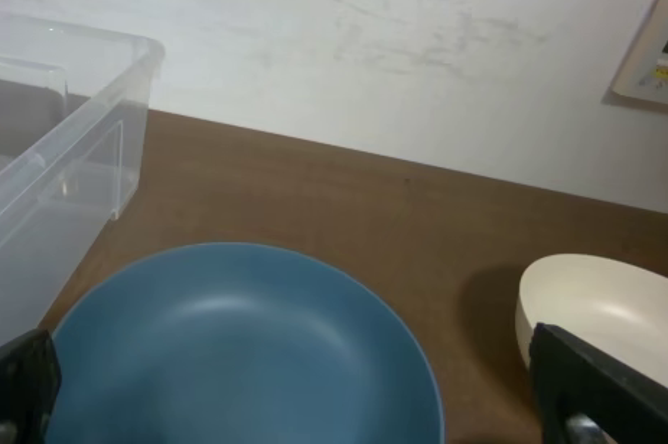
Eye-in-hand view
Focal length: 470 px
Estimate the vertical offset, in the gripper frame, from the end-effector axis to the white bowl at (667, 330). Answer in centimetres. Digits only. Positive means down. 19.0
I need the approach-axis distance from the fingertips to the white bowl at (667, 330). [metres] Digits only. 0.219
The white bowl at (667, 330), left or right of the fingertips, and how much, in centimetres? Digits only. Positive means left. -30.6
